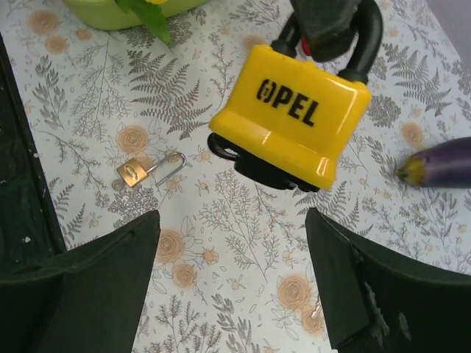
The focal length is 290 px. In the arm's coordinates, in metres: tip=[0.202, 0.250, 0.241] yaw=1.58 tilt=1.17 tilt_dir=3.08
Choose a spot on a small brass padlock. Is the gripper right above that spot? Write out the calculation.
Small brass padlock: pixel (131, 172)
Where the gripper would land: (204, 245)
Offset right in the image: about -0.094 m
Offset up in the image: about 0.086 m
Image right, in the arm's axes = (cos(yaw), sin(yaw)) = (cos(1.58), sin(1.58)) = (-0.009, 1.000)
Image up, in the arm's axes = (-sin(yaw), cos(yaw)) = (-1.000, -0.009)
Move = offset right * image right + offset up * image up = -0.094 * (-0.009, 1.000) + 0.086 * (-1.000, -0.009) = (-0.085, -0.095) m
Target = tip + move = (0.202, 0.250) + (-0.085, -0.095) = (0.117, 0.155) m
Length of the move = sqrt((-0.085)^2 + (-0.095)^2) = 0.127 m
Lined up (within 0.02 m)? 0.127 >= 0.02, so no
